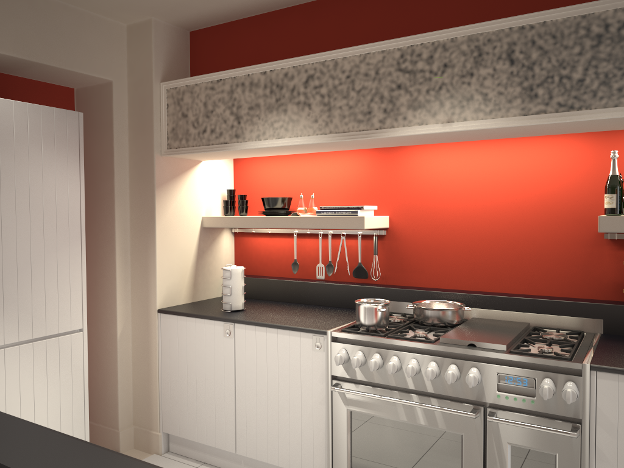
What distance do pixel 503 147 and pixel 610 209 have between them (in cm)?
77

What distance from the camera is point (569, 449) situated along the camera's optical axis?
238 centimetres

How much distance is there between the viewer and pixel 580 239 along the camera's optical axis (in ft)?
10.1

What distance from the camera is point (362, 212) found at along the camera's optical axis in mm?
3497

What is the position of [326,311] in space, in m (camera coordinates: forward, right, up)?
(3.60, 0.10, -0.54)

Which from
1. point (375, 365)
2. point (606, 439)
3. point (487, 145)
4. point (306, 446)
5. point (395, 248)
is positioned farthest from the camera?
point (395, 248)

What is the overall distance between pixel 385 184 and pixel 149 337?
196 cm

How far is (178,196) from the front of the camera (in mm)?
3887

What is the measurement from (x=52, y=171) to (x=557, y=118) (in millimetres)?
2632

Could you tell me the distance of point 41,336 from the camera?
2.99 meters

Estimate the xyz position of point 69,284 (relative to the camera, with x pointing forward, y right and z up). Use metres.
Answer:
(3.13, -1.40, -0.31)

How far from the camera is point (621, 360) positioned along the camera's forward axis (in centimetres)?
238

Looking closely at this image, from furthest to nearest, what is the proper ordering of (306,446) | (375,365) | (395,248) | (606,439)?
(395,248)
(306,446)
(375,365)
(606,439)

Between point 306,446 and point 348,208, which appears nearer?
point 306,446

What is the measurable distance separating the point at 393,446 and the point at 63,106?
125 inches

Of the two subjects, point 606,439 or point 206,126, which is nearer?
point 606,439

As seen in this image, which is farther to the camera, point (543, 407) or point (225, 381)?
point (225, 381)

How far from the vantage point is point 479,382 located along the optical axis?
8.35ft

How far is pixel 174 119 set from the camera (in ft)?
12.1

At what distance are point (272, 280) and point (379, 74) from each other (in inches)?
71.3

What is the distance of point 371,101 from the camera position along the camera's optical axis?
2909mm

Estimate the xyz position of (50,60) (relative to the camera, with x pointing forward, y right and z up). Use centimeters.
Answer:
(334, -161, 105)

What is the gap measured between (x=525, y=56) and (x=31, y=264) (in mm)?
2731
